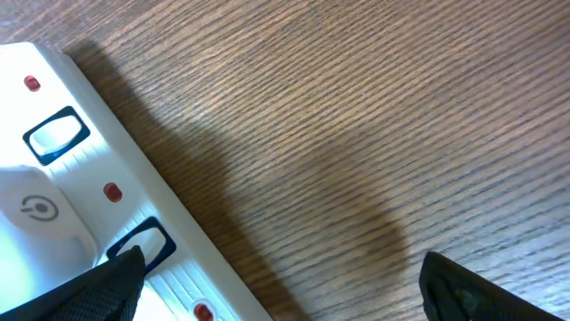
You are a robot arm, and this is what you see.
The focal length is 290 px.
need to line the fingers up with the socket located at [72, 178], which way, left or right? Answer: Left, as far as I can tell.
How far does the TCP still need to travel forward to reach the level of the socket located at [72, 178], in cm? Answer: Close to 2.3 centimeters.
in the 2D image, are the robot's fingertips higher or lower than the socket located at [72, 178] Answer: The robot's fingertips are lower in the 2D image.
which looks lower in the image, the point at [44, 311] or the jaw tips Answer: In the image, the point at [44, 311] appears lower than the jaw tips.
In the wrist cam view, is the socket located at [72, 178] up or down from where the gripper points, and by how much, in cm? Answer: Approximately 2.0 centimeters up.
